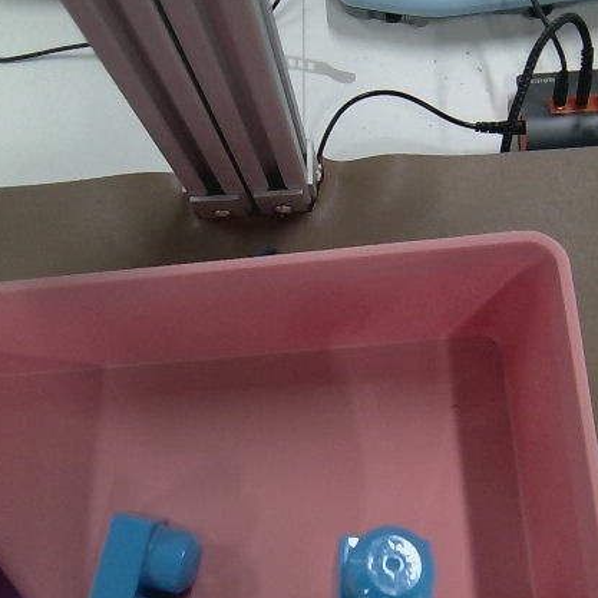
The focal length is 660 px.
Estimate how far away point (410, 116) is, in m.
0.485
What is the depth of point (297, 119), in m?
0.311
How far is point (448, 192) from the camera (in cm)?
35.7
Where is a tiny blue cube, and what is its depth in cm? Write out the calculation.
Position in the image: (386, 571)
Edge pixels: (339, 588), (430, 593)
Apparent span = √((430 − 339)² + (593 − 588)²) = 91 px
True span ≈ 2.8 cm
Distance = focal length × true span / apparent span = 660 × 2.8 / 91 = 20.3 cm
